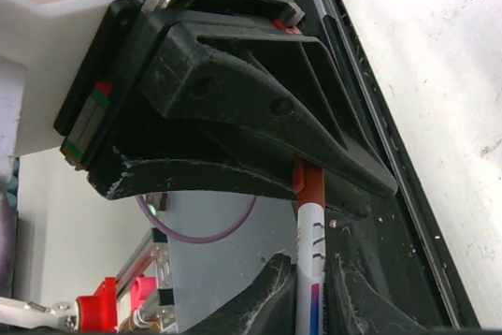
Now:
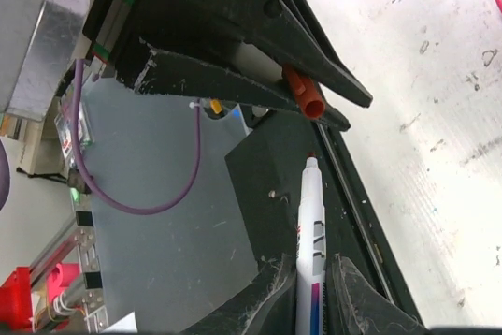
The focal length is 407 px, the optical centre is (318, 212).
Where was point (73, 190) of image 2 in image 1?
[151, 206]
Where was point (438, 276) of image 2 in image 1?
out of view
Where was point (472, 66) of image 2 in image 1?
out of view
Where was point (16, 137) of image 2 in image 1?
hidden
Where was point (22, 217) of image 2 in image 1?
[122, 222]
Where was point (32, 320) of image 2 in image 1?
[116, 329]
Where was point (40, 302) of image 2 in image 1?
[124, 313]
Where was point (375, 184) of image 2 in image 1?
[450, 219]
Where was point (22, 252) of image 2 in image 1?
[121, 254]
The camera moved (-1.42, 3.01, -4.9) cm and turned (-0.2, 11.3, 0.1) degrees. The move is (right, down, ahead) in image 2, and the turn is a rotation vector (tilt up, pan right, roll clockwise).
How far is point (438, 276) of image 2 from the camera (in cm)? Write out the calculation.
Match in image 1: out of view, so can't triangulate
Depth by eye ≈ 33.1 cm
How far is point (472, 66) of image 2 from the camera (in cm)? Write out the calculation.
Match in image 1: out of view, so can't triangulate
Depth by eye ≈ 32.6 cm
